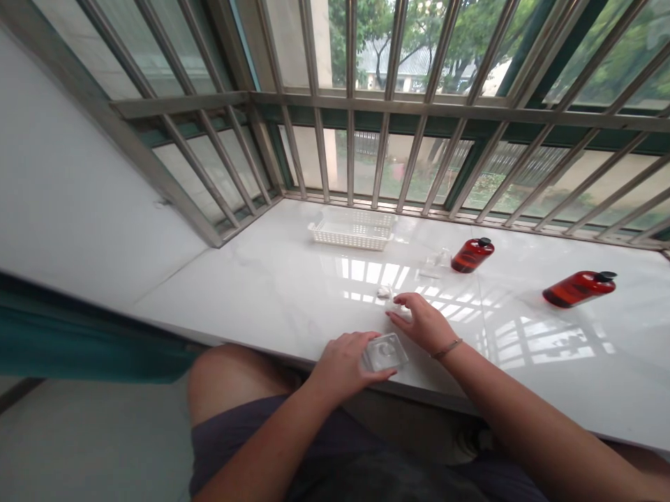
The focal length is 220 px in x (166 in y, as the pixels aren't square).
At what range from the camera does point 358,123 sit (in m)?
0.64

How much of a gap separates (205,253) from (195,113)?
47.0 cm

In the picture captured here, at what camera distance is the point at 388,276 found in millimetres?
1255

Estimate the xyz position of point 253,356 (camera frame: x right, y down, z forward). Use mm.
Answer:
(-193, 339, 561)

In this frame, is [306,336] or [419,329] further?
[306,336]

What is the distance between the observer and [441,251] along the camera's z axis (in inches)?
20.32

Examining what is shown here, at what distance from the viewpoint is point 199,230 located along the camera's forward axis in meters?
0.66

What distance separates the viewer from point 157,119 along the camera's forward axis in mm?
468

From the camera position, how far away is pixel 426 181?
4.49 metres

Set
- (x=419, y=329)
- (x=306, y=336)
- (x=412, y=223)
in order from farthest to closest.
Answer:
(x=412, y=223), (x=306, y=336), (x=419, y=329)

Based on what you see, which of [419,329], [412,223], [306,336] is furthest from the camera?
[412,223]

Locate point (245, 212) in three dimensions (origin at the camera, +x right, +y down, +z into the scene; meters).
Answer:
(-0.322, -0.189, 0.840)

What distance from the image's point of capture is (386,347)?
0.39m

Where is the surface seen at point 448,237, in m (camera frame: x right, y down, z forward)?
(0.493, -0.077, 0.878)

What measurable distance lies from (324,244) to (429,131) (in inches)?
21.34

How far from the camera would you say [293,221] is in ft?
3.44

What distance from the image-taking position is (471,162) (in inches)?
24.84

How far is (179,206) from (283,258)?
0.58 meters

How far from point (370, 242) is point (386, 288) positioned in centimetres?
19.6

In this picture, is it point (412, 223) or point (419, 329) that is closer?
point (419, 329)

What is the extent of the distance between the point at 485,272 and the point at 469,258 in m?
0.42

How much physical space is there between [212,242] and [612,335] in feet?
5.08
